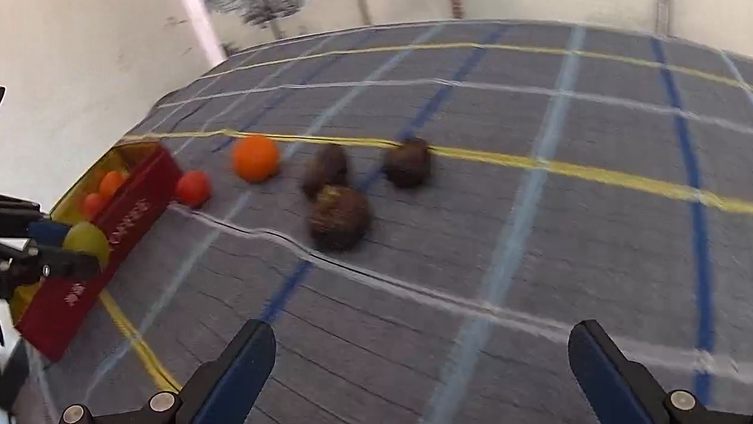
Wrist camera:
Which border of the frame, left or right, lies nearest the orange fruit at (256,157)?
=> left
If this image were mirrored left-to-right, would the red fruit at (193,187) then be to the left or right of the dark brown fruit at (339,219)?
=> right
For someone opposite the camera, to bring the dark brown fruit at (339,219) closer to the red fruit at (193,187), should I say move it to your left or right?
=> right
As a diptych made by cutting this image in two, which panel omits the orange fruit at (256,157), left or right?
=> right
